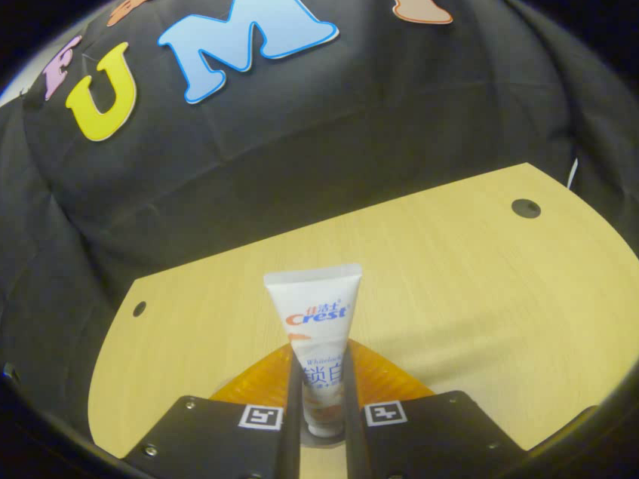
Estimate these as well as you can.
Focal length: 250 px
Quick one: point (137, 205) or point (458, 212), which is farther out from the camera? Reply in plain English.
Point (137, 205) sits farther back.
Which is further off, point (400, 231) or the toothpaste near (317, 339)? Reply in plain English.
Point (400, 231) sits farther back.
